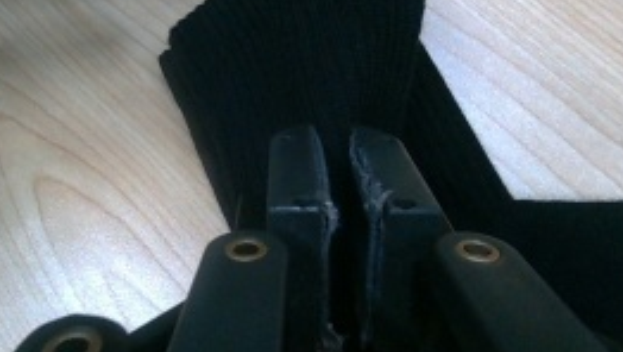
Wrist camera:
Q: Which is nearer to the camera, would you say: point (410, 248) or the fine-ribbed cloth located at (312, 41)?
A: Point (410, 248), by the look of it.
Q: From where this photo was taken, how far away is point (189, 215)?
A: Estimated at 0.147 m.
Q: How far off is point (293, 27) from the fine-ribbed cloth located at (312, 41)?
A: Approximately 0.006 m.
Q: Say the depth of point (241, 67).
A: Looks like 0.120 m.
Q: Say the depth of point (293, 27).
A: I'd estimate 0.111 m.
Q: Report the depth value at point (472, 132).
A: The depth is 0.142 m.
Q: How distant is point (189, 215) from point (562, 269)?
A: Roughly 0.095 m.
